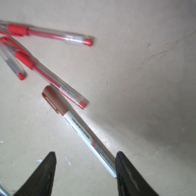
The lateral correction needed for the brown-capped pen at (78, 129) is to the left.
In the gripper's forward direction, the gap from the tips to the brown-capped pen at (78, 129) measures 50 mm.
